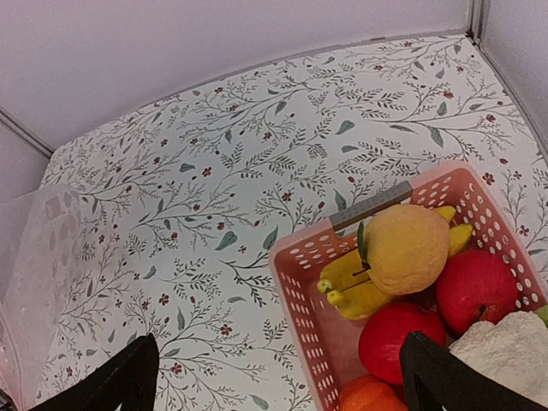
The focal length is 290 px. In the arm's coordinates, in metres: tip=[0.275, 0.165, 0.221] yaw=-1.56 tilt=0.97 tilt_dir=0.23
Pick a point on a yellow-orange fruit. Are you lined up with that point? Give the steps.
Yellow-orange fruit: at (410, 248)
Spot straight below the gripper: (342, 346)
Gap right in the picture ≈ 0.068 m
Gap up in the picture ≈ 0.064 m
Picture right, in the arm's axes = (cos(yaw), sin(yaw)) = (cos(-1.56), sin(-1.56)) = (0.011, -1.000)
Picture up, in the arm's axes = (-sin(yaw), cos(yaw)) = (1.000, 0.011)
Move = gap right × picture right + gap up × picture up = 0.068 × (0.011, -1.000) + 0.064 × (1.000, 0.011) = (0.065, -0.067) m
Target = tip + move = (0.275, 0.165) + (0.065, -0.067) = (0.340, 0.098) m
Distance to move = √(0.065² + (-0.067)²) = 0.093 m
Lined up (within 0.02 m)? 0.093 ≥ 0.02, so no
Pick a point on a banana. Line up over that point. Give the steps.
Banana: at (353, 290)
Spot straight below the gripper: (342, 346)
Gap right in the picture ≈ 0.019 m
Gap up in the picture ≈ 0.049 m
Picture right, in the arm's axes = (cos(yaw), sin(yaw)) = (cos(-1.56), sin(-1.56)) = (0.011, -1.000)
Picture up, in the arm's axes = (-sin(yaw), cos(yaw)) = (1.000, 0.011)
Move = gap right × picture right + gap up × picture up = 0.019 × (0.011, -1.000) + 0.049 × (1.000, 0.011) = (0.049, -0.018) m
Target = tip + move = (0.275, 0.165) + (0.049, -0.018) = (0.324, 0.147) m
Distance to move = √(0.049² + (-0.018)²) = 0.052 m
Lined up before the move (within 0.02 m)? 0.052 ≥ 0.02, so no
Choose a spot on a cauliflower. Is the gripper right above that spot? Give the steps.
Cauliflower: at (501, 353)
Spot straight below the gripper: (342, 346)
Gap right in the picture ≈ 0.121 m
Gap up in the picture ≈ -0.024 m
Picture right, in the arm's axes = (cos(yaw), sin(yaw)) = (cos(-1.56), sin(-1.56)) = (0.011, -1.000)
Picture up, in the arm's axes = (-sin(yaw), cos(yaw)) = (1.000, 0.011)
Move = gap right × picture right + gap up × picture up = 0.121 × (0.011, -1.000) + (-0.024) × (1.000, 0.011) = (-0.023, -0.121) m
Target = tip + move = (0.275, 0.165) + (-0.023, -0.121) = (0.252, 0.044) m
Distance to move = √((-0.023)² + (-0.121)²) = 0.123 m
Lined up (within 0.02 m)? 0.123 ≥ 0.02, so no
